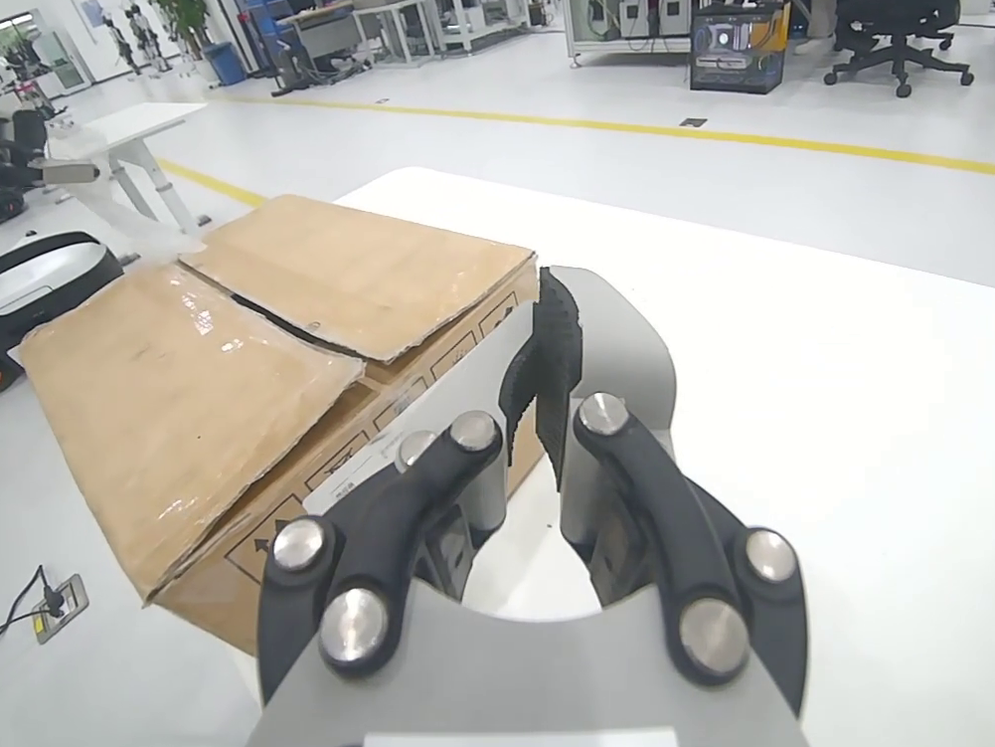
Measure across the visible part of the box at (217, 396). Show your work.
Real size ≈ 25.2 cm
Endpoints: (106, 537), (363, 212)
Size in pixels = √((363 − 106)² + (537 − 212)²) = 414 px
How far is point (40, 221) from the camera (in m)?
2.941
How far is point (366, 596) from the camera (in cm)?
6.4
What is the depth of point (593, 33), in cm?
344.6
